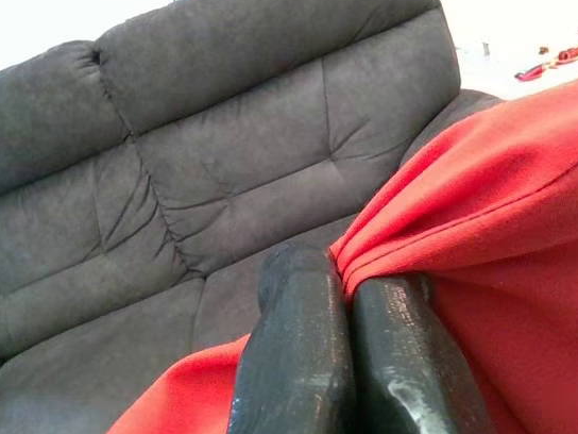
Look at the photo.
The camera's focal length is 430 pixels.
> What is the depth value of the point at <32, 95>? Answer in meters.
Around 0.862 meters
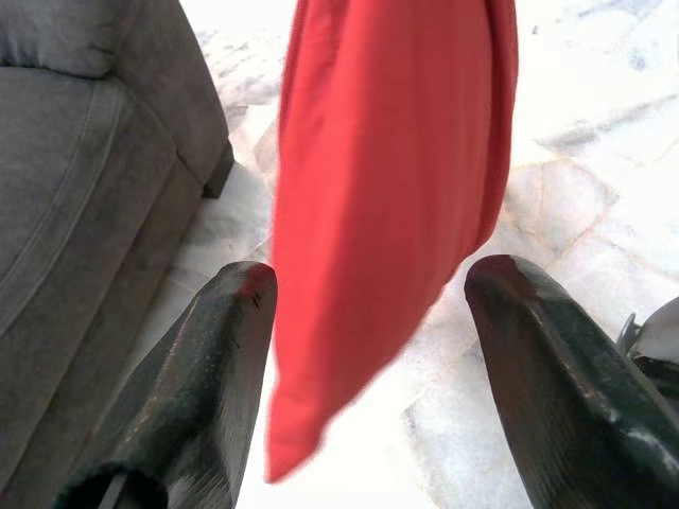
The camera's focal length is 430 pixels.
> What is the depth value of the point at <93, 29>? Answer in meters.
Around 0.583 meters
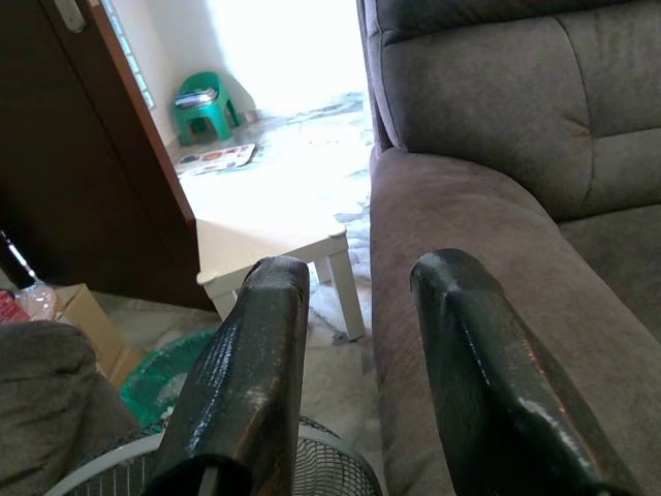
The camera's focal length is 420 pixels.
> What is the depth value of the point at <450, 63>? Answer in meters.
Around 0.657 meters
